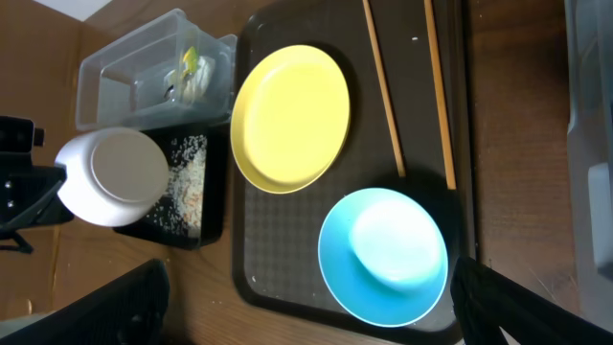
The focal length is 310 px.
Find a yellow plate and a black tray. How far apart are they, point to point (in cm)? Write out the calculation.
Yellow plate: pixel (290, 115), depth ≈ 40.1 cm
Black tray: pixel (280, 283), depth ≈ 39.0 cm
Difference in the image plane ≈ 21.3 cm
Depth difference = 40.1 − 39.0 = 1.1 cm
Distance = √(difference in the image plane² + depth difference²) = √(21.3² + 1.1²) = 21.3 cm
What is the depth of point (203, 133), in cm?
45.5
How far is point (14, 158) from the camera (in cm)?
34.2
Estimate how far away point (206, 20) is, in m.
0.53
